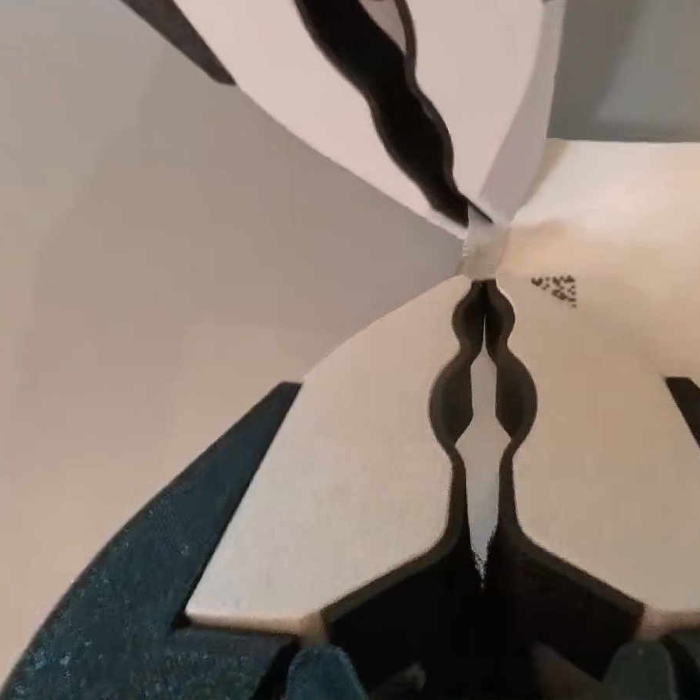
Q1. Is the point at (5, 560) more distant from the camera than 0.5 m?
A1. No.

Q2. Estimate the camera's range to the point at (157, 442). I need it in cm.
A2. Close to 19.1 cm.

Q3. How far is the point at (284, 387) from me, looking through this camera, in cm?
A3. Around 10.0 cm.

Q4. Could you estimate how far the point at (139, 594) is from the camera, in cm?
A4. The depth is 7.4 cm.

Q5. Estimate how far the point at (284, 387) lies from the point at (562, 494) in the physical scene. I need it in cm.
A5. Best guess: 4.6 cm.

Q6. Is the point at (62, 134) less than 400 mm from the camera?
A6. Yes.

